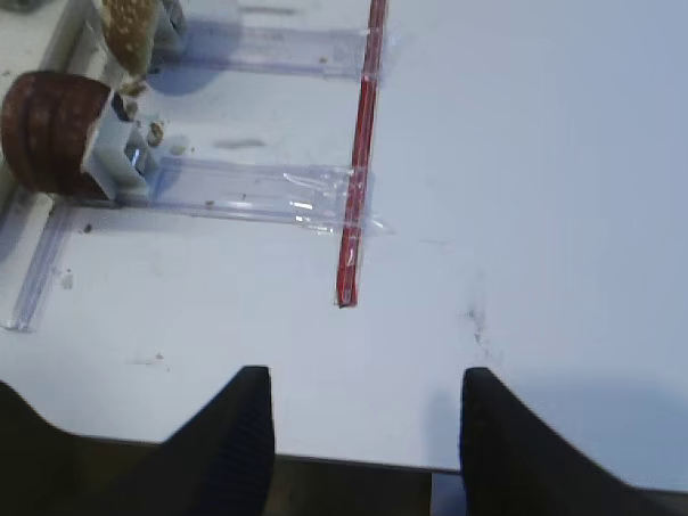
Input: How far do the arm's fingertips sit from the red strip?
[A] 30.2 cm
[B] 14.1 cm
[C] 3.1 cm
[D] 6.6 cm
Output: A
